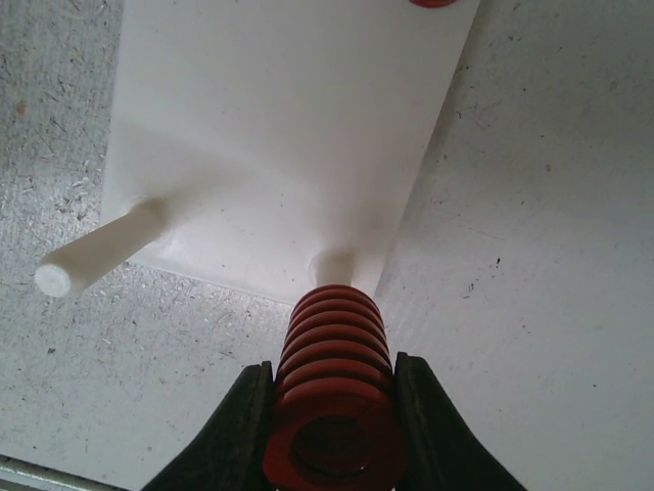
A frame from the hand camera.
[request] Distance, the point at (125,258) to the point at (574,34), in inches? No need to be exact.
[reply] approximately 8 in
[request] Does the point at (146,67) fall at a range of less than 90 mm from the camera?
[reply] no
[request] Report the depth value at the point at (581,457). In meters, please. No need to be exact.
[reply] approximately 0.23 m
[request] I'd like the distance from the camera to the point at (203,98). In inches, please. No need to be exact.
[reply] approximately 6 in
